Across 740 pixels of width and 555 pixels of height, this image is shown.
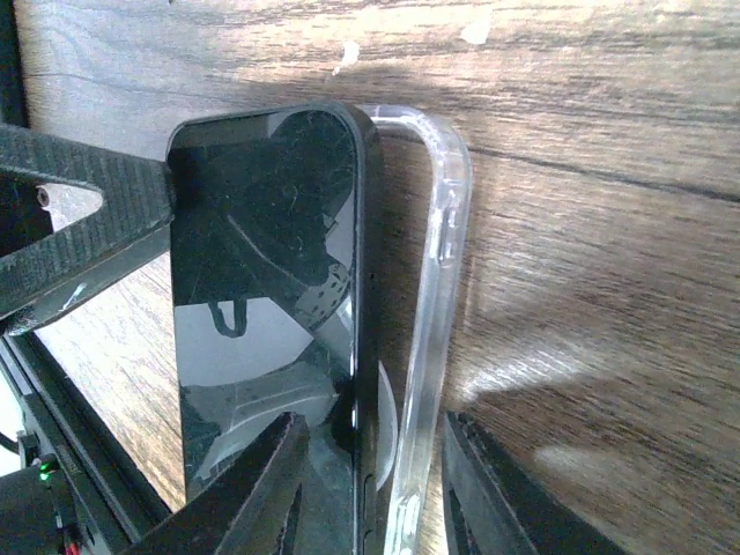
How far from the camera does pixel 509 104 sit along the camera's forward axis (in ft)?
0.270

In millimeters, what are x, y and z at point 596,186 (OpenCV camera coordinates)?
(38, -15, 74)

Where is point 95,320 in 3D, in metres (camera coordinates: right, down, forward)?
(-0.150, 0.024, 0.247)

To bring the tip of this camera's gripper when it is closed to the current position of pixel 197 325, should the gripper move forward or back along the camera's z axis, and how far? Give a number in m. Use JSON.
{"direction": "forward", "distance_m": 0.027}

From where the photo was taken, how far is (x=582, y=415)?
80 millimetres

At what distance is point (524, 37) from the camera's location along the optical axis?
0.079 m

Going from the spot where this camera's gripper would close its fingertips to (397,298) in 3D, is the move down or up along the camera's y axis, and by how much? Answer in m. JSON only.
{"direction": "up", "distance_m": 0.029}

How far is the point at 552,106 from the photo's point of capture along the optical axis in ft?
0.254

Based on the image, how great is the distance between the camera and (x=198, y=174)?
11.4cm

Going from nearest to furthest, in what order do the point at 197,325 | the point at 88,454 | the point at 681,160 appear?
the point at 681,160
the point at 197,325
the point at 88,454

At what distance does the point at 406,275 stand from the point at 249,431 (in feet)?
0.187

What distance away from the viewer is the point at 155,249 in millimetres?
142

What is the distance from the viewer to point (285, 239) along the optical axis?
100 mm

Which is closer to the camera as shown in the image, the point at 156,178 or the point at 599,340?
the point at 599,340

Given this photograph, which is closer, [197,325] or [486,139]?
[486,139]

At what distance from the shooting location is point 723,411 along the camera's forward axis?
6.6 cm

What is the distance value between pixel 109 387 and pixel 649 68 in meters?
0.273

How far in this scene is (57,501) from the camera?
277 millimetres

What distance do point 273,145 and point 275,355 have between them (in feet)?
0.157

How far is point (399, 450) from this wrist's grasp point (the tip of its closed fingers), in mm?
11

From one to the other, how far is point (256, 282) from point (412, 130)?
5.0 centimetres

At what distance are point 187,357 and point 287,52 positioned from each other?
0.288 feet

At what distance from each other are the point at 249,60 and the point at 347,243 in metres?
0.075

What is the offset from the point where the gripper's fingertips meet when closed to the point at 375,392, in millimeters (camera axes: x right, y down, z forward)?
(0, -9, 3)

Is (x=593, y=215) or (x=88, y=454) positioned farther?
(x=88, y=454)

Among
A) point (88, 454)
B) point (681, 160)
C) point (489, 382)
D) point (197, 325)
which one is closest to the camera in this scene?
point (681, 160)

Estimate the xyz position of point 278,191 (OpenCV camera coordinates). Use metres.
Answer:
(-0.020, -0.019, 0.100)
